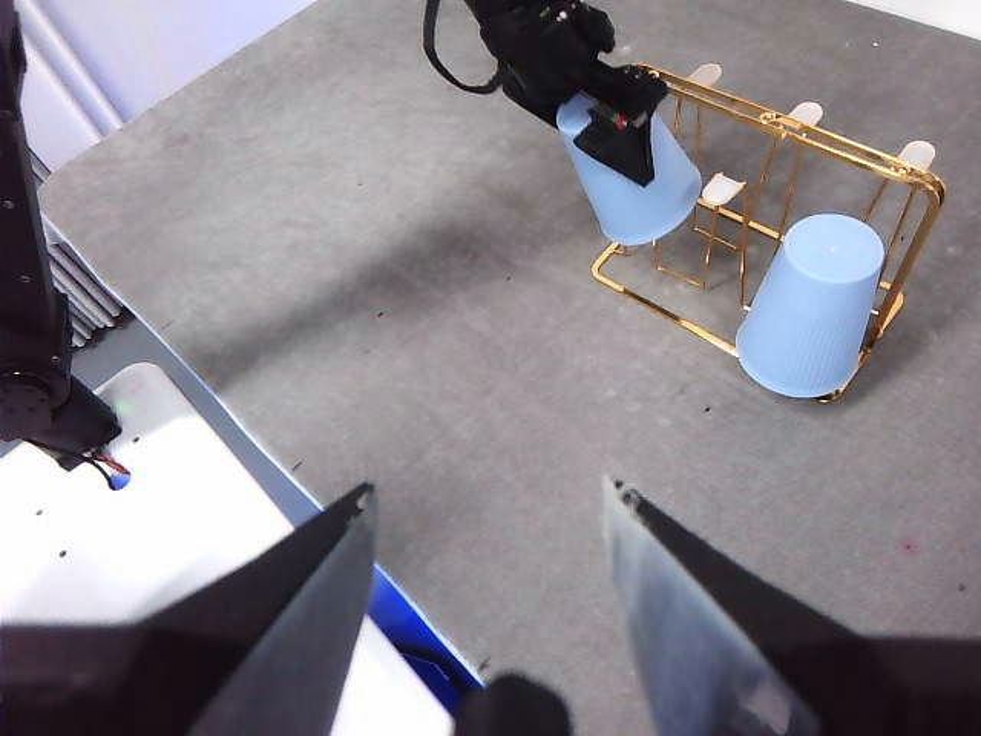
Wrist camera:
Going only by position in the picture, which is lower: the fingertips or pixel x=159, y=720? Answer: pixel x=159, y=720
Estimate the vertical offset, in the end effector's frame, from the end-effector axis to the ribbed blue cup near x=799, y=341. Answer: down: 7.5 cm
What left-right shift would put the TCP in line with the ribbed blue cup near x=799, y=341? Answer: right: 19.0 cm
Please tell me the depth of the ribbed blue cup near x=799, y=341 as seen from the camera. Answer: roughly 44.6 cm
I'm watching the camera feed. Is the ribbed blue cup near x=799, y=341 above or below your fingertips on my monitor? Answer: above
